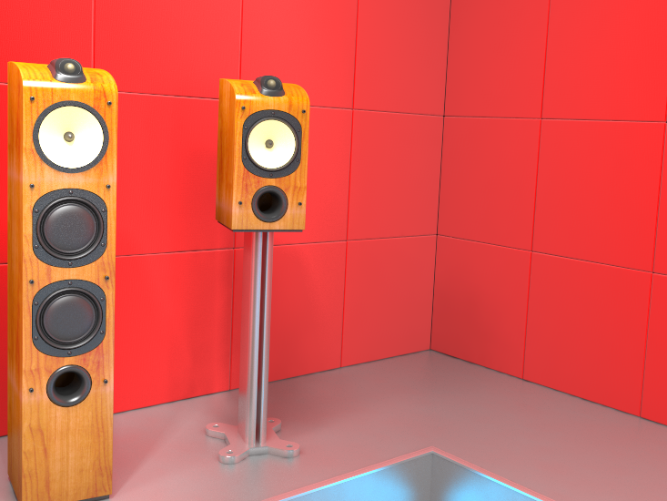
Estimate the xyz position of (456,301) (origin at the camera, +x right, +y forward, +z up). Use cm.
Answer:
(51, 335, -21)

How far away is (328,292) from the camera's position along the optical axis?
10.1 feet

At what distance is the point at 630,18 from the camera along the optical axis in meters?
2.65

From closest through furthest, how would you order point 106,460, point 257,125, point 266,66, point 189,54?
point 106,460 < point 257,125 < point 189,54 < point 266,66

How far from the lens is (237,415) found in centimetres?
262

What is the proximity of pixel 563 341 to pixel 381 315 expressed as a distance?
0.73 m

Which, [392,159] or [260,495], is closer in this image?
[260,495]

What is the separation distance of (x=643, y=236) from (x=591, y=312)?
0.35 m

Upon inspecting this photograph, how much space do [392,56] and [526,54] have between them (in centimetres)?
51

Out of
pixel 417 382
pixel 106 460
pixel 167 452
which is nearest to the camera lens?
pixel 106 460

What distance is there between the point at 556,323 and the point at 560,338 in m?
0.05

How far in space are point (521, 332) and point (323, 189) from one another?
941 mm

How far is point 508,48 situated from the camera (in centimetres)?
305

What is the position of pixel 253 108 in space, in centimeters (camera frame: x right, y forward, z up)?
(-21, 213, 37)

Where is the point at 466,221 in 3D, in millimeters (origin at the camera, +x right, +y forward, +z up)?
(544, 3275, 117)

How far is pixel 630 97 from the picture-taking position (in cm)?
266

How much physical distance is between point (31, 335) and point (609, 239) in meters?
1.88

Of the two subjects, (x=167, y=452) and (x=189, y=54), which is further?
(x=189, y=54)

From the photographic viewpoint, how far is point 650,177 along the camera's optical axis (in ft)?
8.62

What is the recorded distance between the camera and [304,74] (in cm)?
286

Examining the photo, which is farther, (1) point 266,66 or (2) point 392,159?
(2) point 392,159

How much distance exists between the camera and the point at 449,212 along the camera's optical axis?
11.0 feet

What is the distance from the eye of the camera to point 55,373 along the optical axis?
1.91 meters
